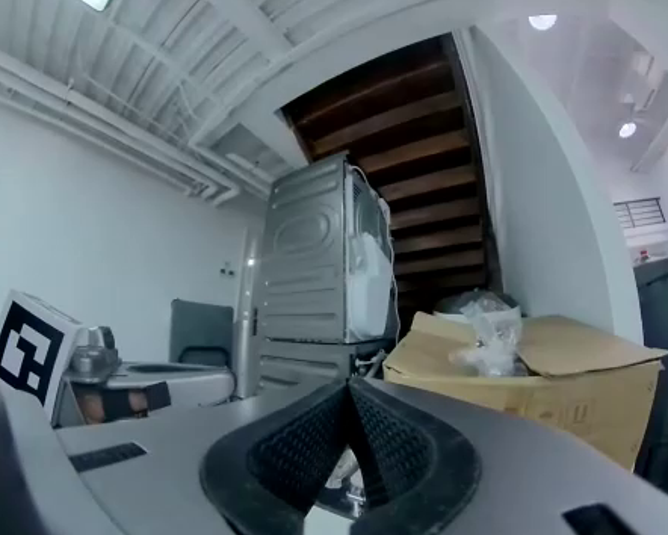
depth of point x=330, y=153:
170.5 centimeters.
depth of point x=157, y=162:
177.6 centimeters.
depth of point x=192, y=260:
218.3 centimeters.
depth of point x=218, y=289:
239.6 centimeters.
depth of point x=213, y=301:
231.9 centimeters.
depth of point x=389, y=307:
102.4 centimeters.
